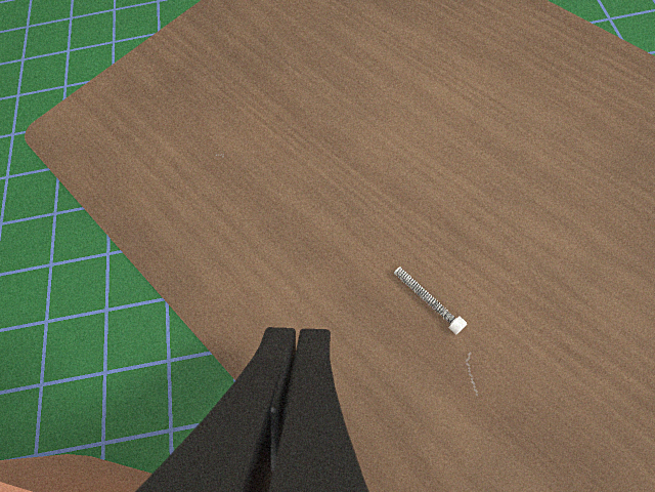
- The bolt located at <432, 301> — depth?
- Its depth is about 6.7 in.
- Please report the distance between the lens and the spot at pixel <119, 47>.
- Estimated at 9.6 in.
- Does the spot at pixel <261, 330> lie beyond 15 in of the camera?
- no
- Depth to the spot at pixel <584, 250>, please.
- About 7.0 in.
